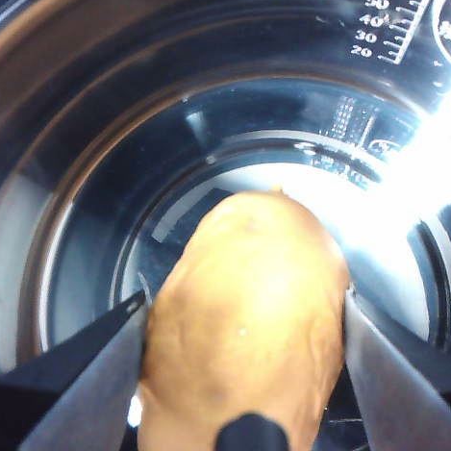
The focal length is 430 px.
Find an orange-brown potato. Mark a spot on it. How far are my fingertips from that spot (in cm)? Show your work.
Where the fingertips would meet: pixel (244, 302), depth ≈ 13.4 cm
Orange-brown potato: pixel (244, 336), depth ≈ 10.9 cm
Forward = object depth - fingertip depth = 10.9 - 13.4 = -2.5 cm
Right of the fingertips ≈ 0.0 cm
Down from the fingertips ≈ 0.4 cm
Distance = sqrt(forward^2 + right^2 + down^2) = sqrt((-2.5)^2 + 0.0^2 + 0.4^2) = 2.5 cm
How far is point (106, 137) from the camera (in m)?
0.149
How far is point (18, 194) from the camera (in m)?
0.135
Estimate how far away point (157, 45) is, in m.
0.132
